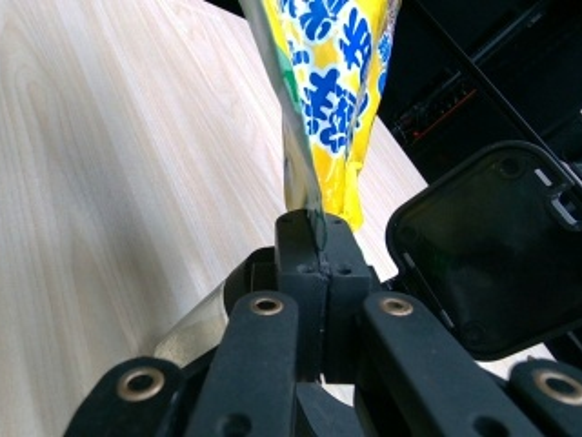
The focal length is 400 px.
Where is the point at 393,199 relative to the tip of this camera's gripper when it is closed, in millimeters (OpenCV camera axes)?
(119, -29, 369)

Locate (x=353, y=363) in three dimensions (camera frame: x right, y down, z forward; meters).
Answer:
(0.013, 0.030, 0.083)

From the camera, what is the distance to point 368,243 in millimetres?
378

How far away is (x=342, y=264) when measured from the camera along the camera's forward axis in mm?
86

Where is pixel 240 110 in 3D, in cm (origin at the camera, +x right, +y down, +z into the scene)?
(-4.7, -10.2, 37.0)

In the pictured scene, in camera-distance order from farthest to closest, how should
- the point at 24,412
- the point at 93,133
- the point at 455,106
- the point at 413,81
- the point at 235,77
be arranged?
the point at 455,106 > the point at 413,81 > the point at 235,77 > the point at 93,133 > the point at 24,412

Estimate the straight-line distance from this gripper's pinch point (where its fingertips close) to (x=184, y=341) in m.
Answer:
0.083

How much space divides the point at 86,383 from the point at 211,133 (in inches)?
8.29

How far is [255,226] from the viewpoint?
28.3cm

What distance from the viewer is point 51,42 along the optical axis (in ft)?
0.840

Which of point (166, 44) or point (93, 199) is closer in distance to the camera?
point (93, 199)

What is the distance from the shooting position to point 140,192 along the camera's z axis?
0.231 m

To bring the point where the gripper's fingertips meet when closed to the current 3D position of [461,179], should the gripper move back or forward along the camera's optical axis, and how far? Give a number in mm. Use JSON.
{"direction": "forward", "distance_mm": 56}

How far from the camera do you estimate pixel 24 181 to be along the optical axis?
188mm

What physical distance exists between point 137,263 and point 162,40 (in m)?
0.239

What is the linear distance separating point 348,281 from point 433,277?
107 millimetres

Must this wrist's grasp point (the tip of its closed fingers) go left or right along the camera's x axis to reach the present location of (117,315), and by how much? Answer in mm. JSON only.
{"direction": "left", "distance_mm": 84}

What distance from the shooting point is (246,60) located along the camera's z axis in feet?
1.462

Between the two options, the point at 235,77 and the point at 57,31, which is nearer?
the point at 57,31

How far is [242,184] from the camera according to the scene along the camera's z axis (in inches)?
11.90

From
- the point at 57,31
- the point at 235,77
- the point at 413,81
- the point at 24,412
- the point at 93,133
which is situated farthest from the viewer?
the point at 413,81

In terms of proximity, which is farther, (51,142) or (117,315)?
(51,142)

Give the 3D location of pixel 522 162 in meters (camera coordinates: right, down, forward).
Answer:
(0.090, -0.022, 0.157)

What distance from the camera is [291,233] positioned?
0.099 metres

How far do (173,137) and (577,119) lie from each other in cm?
165.3

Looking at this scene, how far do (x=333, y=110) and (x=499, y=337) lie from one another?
0.371 ft

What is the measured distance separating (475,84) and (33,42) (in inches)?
45.79
